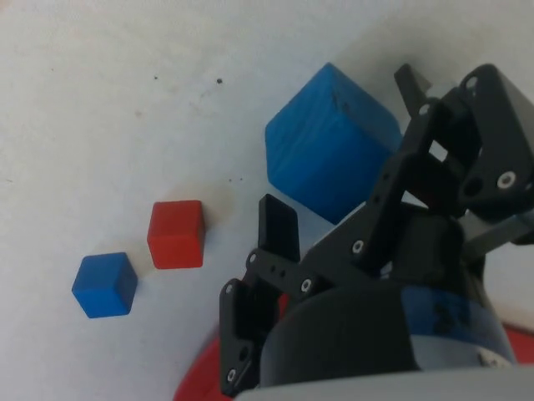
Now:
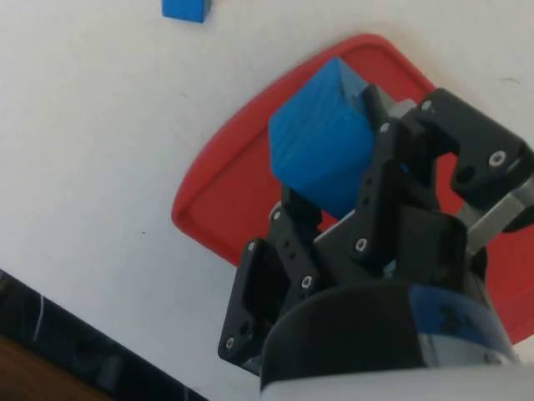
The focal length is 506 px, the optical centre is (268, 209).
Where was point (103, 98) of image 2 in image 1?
[71, 360]
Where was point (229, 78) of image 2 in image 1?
[180, 321]
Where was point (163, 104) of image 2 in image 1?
[128, 351]
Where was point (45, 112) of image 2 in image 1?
[24, 380]
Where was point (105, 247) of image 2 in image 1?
out of view
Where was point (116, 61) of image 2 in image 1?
[68, 334]
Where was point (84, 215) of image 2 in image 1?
out of view
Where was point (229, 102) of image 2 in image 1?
[189, 336]
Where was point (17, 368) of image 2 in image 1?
out of view
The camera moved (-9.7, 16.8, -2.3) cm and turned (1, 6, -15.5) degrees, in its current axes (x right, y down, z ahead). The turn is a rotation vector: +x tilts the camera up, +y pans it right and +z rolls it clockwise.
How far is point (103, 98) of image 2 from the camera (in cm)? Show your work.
Same point in image 1: (71, 360)
Lens distortion: small
Corrected for the turn = (71, 360) rotated by (-1, -6, 15.5) degrees = (-31, 309)
Parallax in y = 309 - 98 = 211 px
Pixels from centre = 309 - 209 = 100 px
Depth = (focal length * move down - pixels from centre * move ahead) / parallax = (506 * 16.8 - 100 * (-2.3)) / 211 = (8500.8 - (-230)) / 211 = 8730.8 / 211 = 41.4 cm
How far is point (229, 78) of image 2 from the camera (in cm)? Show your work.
Same point in image 1: (180, 321)
Lens distortion: small
Corrected for the turn = (180, 321) rotated by (-1, -6, 15.5) degrees = (95, 298)
Parallax in y = 298 - 78 = 220 px
Pixels from centre = 298 - 209 = 89 px
Depth = (focal length * move down - pixels from centre * move ahead) / parallax = (506 * 16.8 - 89 * (-2.3)) / 220 = (8500.8 - (-204.7)) / 220 = 8705.5 / 220 = 39.6 cm
